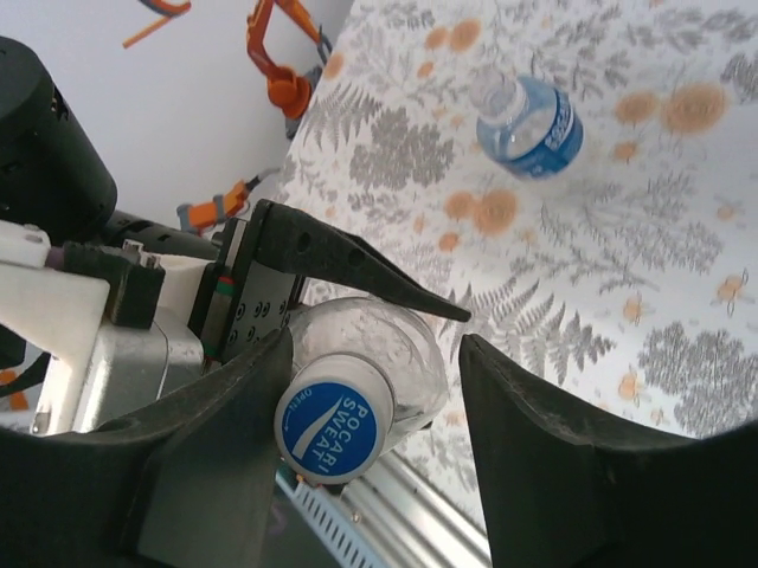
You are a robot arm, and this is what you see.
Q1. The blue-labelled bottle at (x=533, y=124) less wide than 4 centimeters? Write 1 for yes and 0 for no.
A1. 0

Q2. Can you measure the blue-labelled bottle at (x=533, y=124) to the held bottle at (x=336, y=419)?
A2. 26 centimeters

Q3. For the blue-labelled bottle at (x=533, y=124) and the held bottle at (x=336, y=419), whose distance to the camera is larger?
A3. the blue-labelled bottle

